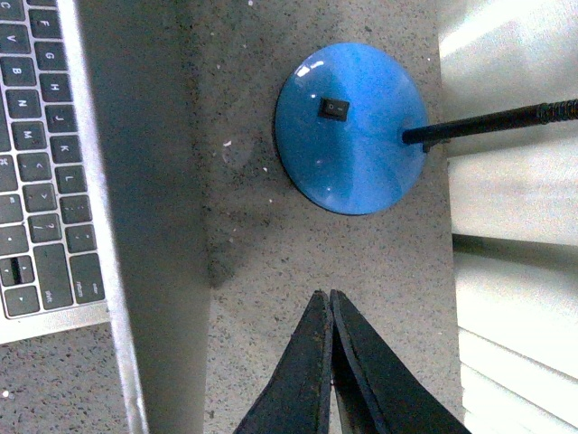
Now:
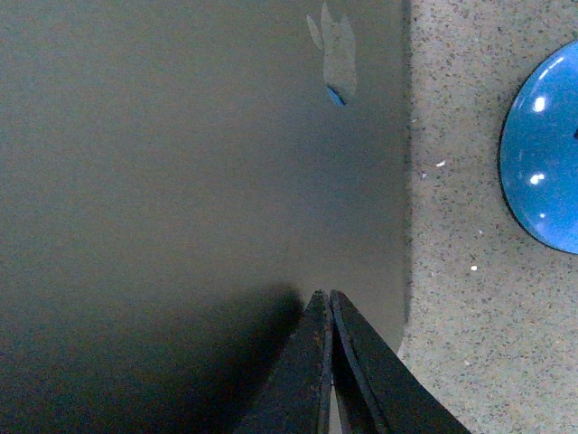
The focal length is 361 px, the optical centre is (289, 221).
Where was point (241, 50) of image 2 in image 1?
out of view
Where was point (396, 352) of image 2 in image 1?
[206, 312]
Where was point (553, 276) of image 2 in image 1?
[336, 235]
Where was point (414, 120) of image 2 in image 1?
[199, 107]
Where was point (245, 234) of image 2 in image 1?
out of view
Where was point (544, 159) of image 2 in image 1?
[304, 136]
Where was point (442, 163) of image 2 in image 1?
[229, 143]
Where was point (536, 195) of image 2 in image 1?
[304, 165]
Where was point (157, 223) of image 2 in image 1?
out of view
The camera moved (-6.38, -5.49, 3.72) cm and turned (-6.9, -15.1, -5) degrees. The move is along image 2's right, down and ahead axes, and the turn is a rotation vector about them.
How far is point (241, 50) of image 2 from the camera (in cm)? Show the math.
Same point in image 1: out of view, so can't triangulate
Estimated depth ≈ 8.1 cm
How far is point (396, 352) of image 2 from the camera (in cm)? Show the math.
Same point in image 1: (206, 312)
Lens distortion: small
Corrected for the turn = (206, 312) rotated by (6.9, 15.1, 5) degrees = (298, 262)
Shift in x = 298 - 396 = -98 px
Pixels from centre = 298 - 289 = 9 px
Depth = (focal length · move right - pixels from centre · move ahead) / shift = (361 · (-6.38) - 9 · 3.72) / (-98) = (-2303.18 - 33.48) / (-98) = -2336.66 / (-98) = 23.8 cm
